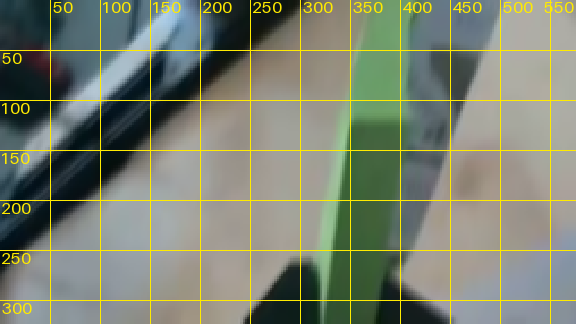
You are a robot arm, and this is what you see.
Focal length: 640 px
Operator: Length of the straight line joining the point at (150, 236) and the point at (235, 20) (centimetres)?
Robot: 17.2 centimetres
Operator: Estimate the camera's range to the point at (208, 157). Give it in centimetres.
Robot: 45.2 centimetres
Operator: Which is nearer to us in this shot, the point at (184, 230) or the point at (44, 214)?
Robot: The point at (184, 230)
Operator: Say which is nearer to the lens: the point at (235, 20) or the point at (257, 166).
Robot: The point at (257, 166)
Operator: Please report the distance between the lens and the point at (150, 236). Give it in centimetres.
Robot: 45.3 centimetres
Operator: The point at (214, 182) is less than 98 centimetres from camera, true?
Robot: Yes
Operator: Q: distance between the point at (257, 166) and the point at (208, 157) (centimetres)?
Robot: 6.5 centimetres
